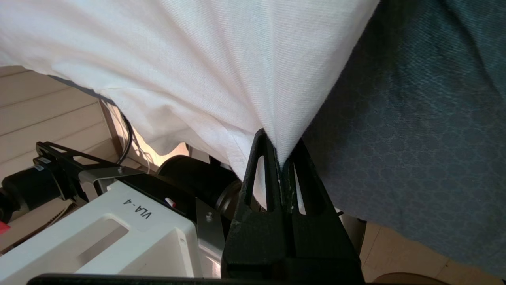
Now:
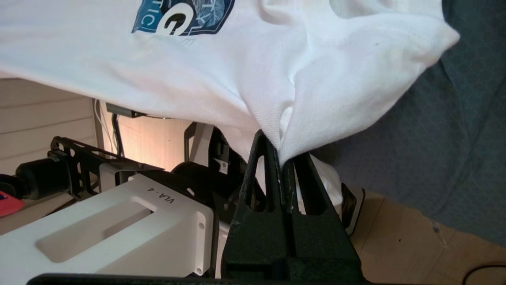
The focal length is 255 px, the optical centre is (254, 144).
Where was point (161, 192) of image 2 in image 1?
[138, 205]
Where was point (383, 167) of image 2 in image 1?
[379, 205]
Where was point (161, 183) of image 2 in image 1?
[140, 191]
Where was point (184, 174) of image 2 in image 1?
[170, 176]
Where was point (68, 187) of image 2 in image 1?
[60, 194]
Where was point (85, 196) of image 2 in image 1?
[79, 201]
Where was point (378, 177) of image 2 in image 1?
[375, 214]
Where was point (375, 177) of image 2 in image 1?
[371, 213]
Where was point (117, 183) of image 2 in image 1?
[99, 193]
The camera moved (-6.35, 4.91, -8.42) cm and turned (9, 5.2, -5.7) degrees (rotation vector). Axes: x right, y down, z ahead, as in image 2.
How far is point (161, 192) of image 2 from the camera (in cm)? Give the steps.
In image 1: (138, 205)
Lens distortion: small
With the camera's turn undone = (138, 205) rotated by (-9, -5.2, 5.7) degrees = (94, 239)
Parallax in x = 94 − 161 = -67 px
Pixels from centre = 94 − 254 = -160 px
Depth = (focal length × move right − pixels from centre × move ahead) ÷ parallax = (255 × (-6.35) − (-160) × (-8.42)) ÷ (-67) = (-1619.25 − 1347.2) ÷ (-67) = -2966.45 ÷ (-67) = 44.3 cm
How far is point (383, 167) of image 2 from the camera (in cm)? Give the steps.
In image 1: (379, 205)
Lens distortion: small
With the camera's turn undone = (379, 205) rotated by (-9, -5.2, 5.7) degrees = (349, 257)
Parallax in y = 257 − 167 = 90 px
Pixels from centre = 257 − 144 = 113 px
Depth = (focal length × move down − pixels from centre × move ahead) ÷ parallax = (255 × 4.91 − 113 × (-8.42)) ÷ 90 = (1252.05 − (-951.46)) ÷ 90 = 2203.51 ÷ 90 = 24.5 cm
